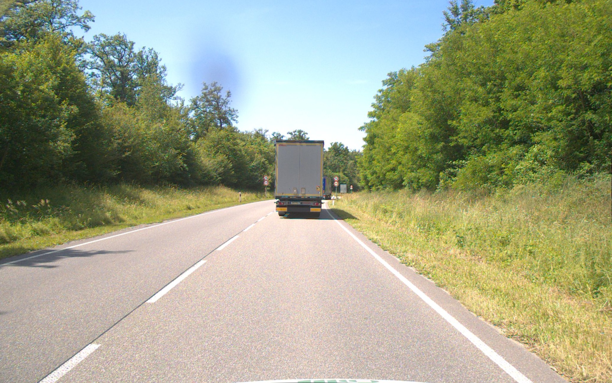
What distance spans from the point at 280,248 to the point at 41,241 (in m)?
6.96

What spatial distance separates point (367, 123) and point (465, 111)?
3537cm

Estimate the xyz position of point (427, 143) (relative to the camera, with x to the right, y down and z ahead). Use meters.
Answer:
(7.56, -2.77, 33.42)

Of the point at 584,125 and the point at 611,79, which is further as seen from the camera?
the point at 584,125

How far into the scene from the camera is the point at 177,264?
1039cm

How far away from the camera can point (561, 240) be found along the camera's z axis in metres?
9.05

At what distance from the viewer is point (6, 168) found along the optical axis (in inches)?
858

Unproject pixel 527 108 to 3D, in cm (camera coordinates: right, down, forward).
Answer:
(915, -321, 2175)

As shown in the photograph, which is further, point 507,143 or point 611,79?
point 507,143

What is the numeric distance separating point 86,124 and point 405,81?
103 ft

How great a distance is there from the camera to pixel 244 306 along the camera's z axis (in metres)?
6.69

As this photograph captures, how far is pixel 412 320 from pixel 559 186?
13.1 meters

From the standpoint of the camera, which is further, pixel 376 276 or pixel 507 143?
pixel 507 143

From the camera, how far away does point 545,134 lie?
17.9 m

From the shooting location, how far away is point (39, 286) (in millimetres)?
8043

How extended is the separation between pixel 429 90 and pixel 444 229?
49.3 ft

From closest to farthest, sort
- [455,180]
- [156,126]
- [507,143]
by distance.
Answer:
[507,143] < [455,180] < [156,126]

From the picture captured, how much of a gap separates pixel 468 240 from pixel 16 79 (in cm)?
1906

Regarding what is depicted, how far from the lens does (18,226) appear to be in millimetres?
16344

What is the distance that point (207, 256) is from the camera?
11871mm

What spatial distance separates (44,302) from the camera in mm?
6969

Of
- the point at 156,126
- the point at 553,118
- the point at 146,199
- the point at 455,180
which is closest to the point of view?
the point at 553,118

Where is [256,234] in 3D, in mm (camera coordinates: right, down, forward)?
(-1878, 1490, 17617)
